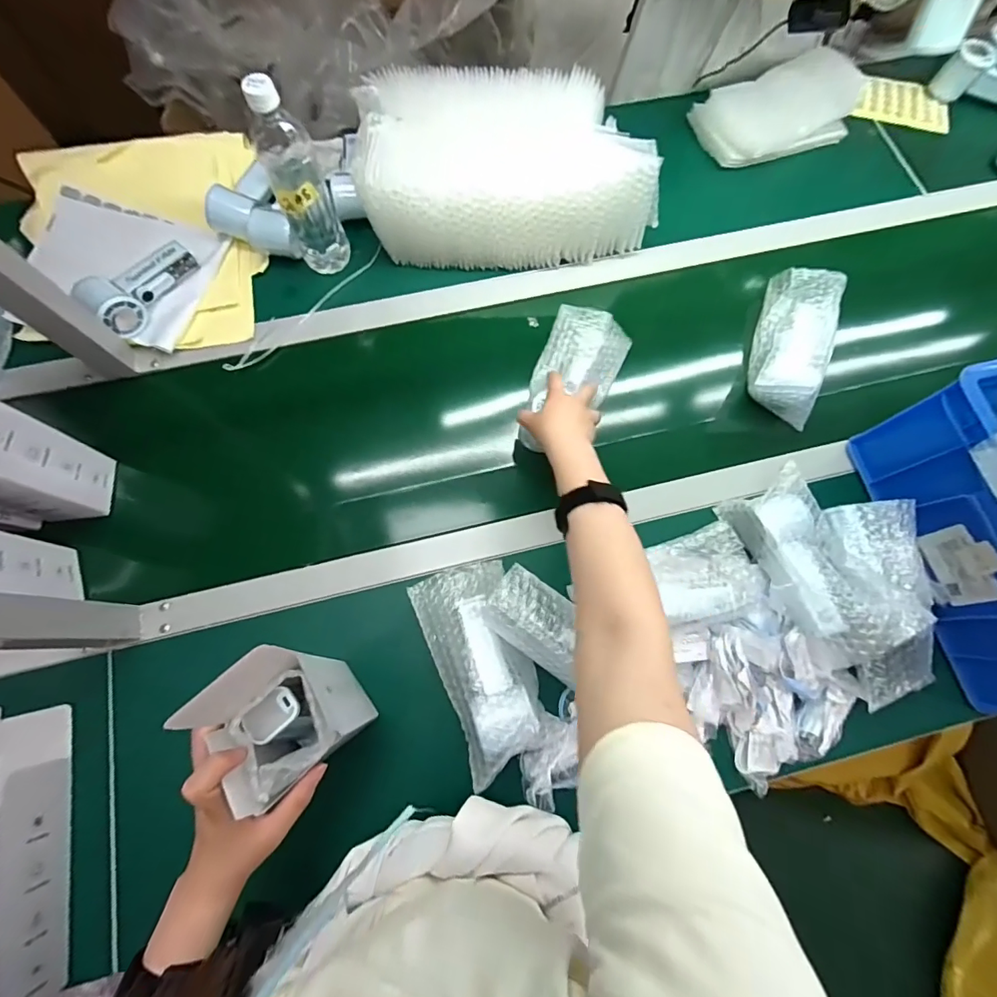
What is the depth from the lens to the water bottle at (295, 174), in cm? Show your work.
Edge pixels: (256, 72), (332, 274)
Physical size across the view ≈ 26.3 cm
Size in pixels = √((332 − 256)² + (274 − 72)²) = 216 px
Focal length ≈ 470 px
Distance from the camera = focal length × physical size ÷ size in pixels = 470 × 26.3 ÷ 216 = 57.2 cm
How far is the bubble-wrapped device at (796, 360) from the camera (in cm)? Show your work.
Edge pixels: (821, 269), (779, 419)
Physical size across the view ≈ 20.1 cm
Size in pixels = √((821 − 779)² + (419 − 269)²) = 156 px
Distance from the camera = focal length × physical size ÷ size in pixels = 470 × 20.1 ÷ 156 = 60.6 cm
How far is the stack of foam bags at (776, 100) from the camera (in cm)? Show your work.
Edge pixels: (700, 145), (866, 79)
Physical size across the view ≈ 27.0 cm
Size in pixels = √((866 − 700)² + (145 − 79)²) = 179 px
Distance from the camera = focal length × physical size ÷ size in pixels = 470 × 27.0 ÷ 179 = 70.9 cm
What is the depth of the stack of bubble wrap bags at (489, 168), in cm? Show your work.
Edge pixels: (352, 168), (660, 168)
Physical size across the view ≈ 42.3 cm
Size in pixels = 660 − 352 = 308 px
Distance from the camera = focal length × physical size ÷ size in pixels = 470 × 42.3 ÷ 308 = 64.5 cm
